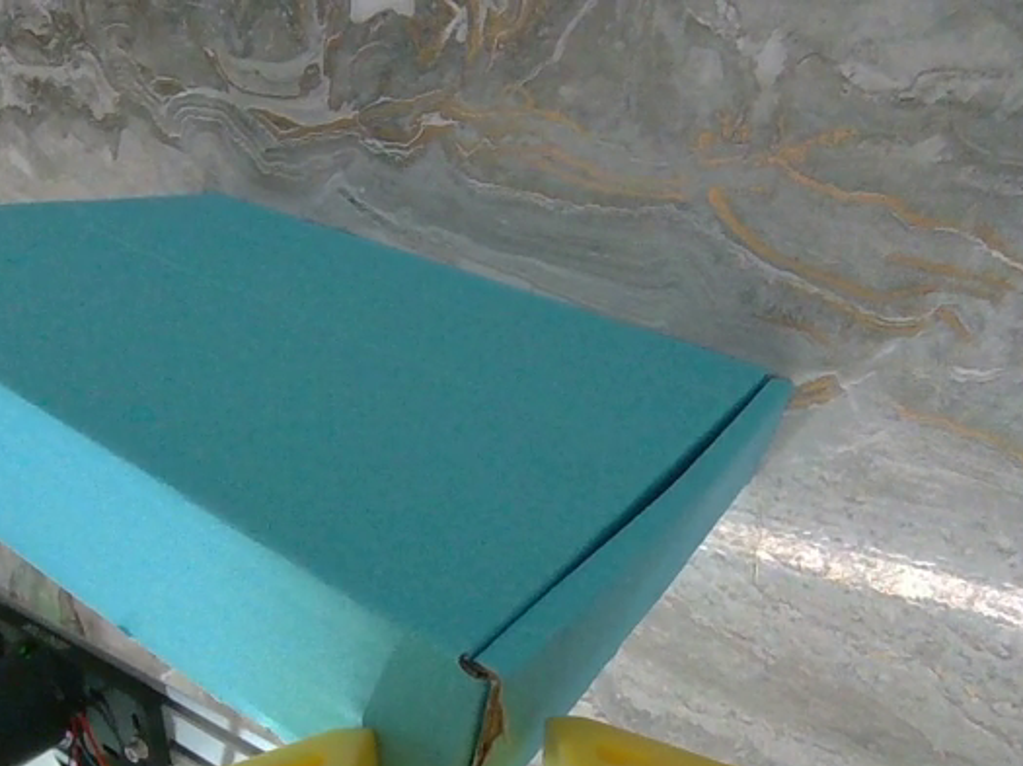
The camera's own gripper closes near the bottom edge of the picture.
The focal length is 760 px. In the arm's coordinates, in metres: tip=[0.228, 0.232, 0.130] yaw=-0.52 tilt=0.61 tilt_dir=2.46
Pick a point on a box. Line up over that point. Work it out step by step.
Box: at (384, 488)
Spot straight below the gripper: (463, 756)
Offset right in the picture ≈ -0.019 m
Offset up in the picture ≈ 0.029 m
Picture right, in the arm's axes = (cos(yaw), sin(yaw)) = (cos(-0.52), sin(-0.52)) = (0.868, -0.497)
Picture up, in the arm's axes = (-sin(yaw), cos(yaw)) = (0.497, 0.868)
Move = offset right × picture right + offset up × picture up = -0.019 × (0.868, -0.497) + 0.029 × (0.497, 0.868) = (-0.002, 0.035) m
New position = tip + move = (0.228, 0.232) + (-0.002, 0.035) = (0.226, 0.267) m
Length of the move = √((-0.002)² + 0.035²) = 0.035 m
Lined up before the move (within 0.02 m)? 0.035 ≥ 0.02, so no
